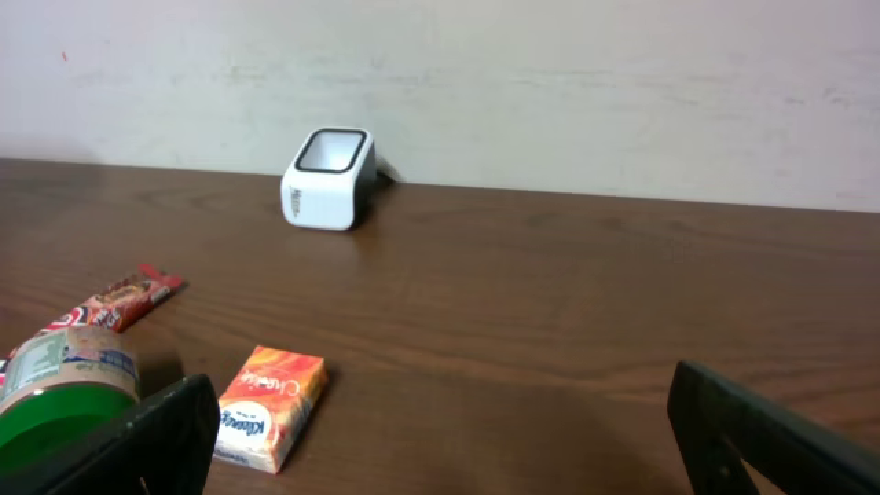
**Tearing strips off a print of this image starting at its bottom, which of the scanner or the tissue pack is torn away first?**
the tissue pack

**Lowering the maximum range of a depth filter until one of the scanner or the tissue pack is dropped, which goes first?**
the scanner

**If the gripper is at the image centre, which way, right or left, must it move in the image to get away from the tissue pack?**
right

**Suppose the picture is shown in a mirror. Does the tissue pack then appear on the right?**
yes

